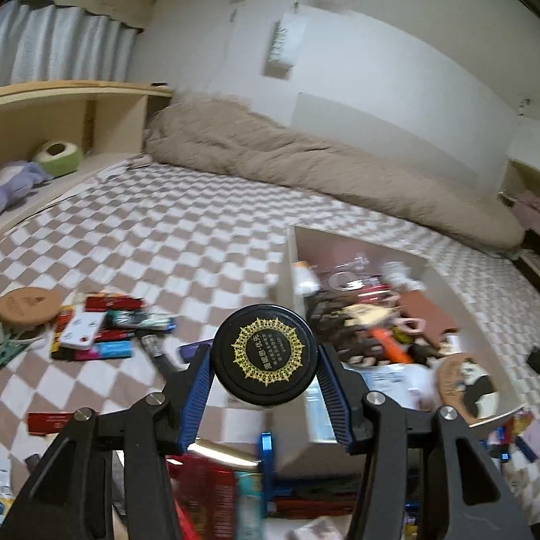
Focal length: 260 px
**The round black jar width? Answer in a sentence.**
Width-wise, the round black jar comes in at 4.8 centimetres.

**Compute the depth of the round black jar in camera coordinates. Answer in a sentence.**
From the look of it, the round black jar is 10.9 centimetres from the camera.

